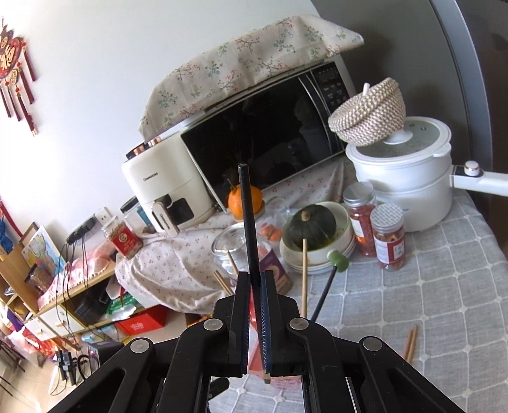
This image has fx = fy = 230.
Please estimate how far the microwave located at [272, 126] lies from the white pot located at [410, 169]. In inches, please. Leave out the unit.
14.1
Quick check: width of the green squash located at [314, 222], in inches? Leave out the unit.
4.0
